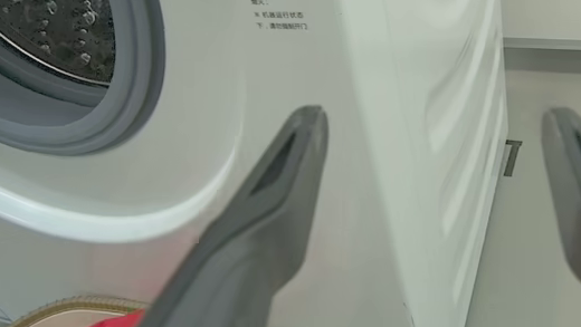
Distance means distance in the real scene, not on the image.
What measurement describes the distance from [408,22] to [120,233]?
29.4 cm

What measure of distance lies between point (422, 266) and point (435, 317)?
67 millimetres

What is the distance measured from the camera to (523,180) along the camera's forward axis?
0.73 m

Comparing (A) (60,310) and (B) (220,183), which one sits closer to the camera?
(B) (220,183)

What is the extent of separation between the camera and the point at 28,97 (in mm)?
512

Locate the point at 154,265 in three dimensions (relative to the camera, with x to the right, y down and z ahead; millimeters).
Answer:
(-109, 81, 490)

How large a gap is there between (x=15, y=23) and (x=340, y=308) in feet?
1.26

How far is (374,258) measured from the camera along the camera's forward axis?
0.38 metres

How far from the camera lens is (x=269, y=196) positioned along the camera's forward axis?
90mm

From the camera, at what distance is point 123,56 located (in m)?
0.37

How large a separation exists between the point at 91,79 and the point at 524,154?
576mm

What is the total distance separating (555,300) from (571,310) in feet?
0.07

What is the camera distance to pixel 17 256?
59.2 cm

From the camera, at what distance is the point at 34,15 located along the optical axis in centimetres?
52.5

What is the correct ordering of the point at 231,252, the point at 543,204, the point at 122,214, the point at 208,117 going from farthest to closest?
the point at 543,204 > the point at 122,214 > the point at 208,117 > the point at 231,252

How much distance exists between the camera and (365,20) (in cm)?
28.6

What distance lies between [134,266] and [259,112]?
241mm

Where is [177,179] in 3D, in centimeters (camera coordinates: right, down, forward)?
(-8.3, 0.9, 43.3)

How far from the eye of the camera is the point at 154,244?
469mm

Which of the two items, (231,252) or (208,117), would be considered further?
(208,117)

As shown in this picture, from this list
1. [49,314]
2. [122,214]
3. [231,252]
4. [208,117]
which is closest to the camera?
[231,252]

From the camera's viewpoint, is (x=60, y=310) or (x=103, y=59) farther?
(x=60, y=310)

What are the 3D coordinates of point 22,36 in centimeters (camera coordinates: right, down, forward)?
(-24.0, -11.8, 54.4)
